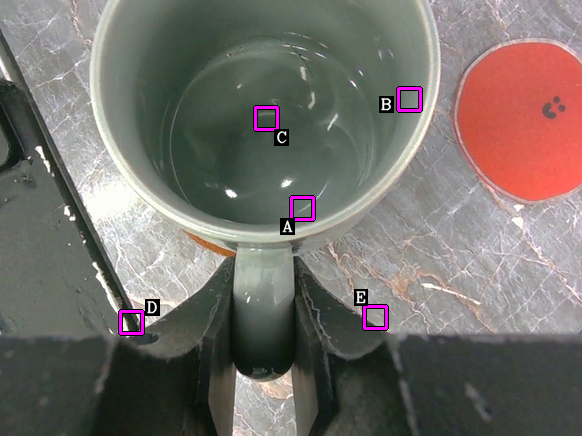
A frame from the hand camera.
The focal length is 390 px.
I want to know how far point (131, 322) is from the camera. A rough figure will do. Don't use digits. twenty-one centimetres
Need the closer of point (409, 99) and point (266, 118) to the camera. point (409, 99)
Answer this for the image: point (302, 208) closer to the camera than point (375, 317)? yes
